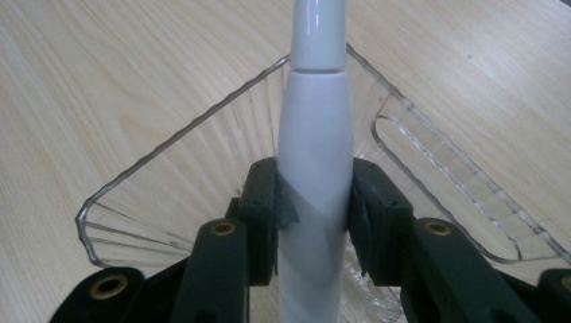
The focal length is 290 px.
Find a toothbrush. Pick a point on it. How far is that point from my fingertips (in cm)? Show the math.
Where the fingertips would meet: at (307, 183), depth ≈ 11.2 cm
Toothbrush: at (315, 123), depth ≈ 8.2 cm
Ahead = object depth - fingertip depth = 8.2 - 11.2 = -3.0 cm
Right of the fingertips ≈ 0.0 cm
Down from the fingertips ≈ -1.9 cm
Distance = √(ahead² + right² + down²) = √((-3.0)² + 0.0² + (-1.9)²) = 3.6 cm
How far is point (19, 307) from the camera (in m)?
0.16
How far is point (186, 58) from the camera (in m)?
0.23
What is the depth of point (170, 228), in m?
0.18
